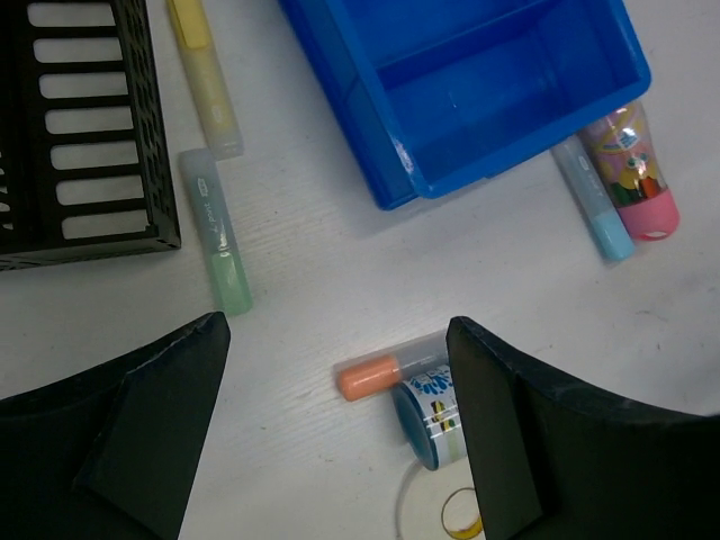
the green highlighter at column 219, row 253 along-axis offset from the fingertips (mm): 120
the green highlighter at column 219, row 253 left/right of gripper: left
